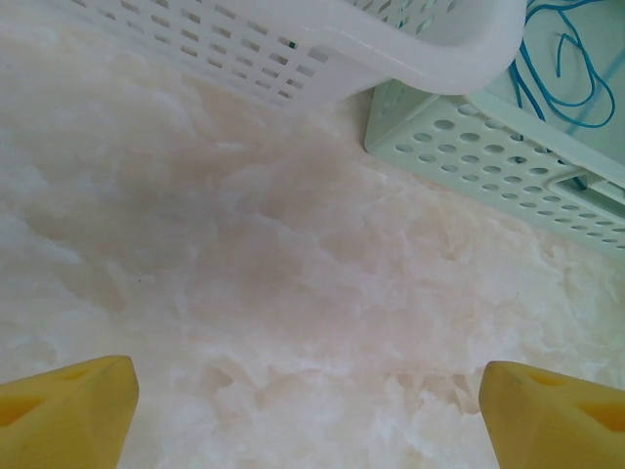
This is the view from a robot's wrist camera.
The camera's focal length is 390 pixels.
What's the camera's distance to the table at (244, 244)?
18.1 cm
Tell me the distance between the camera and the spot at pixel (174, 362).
16.0 cm
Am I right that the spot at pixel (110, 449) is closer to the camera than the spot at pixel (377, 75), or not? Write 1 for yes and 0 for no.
1
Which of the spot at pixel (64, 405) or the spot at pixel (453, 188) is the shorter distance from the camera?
the spot at pixel (64, 405)
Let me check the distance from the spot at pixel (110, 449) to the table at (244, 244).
10.7 cm
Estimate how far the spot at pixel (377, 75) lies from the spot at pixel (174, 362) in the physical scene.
13.7 cm
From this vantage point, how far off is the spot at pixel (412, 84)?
10.2 cm
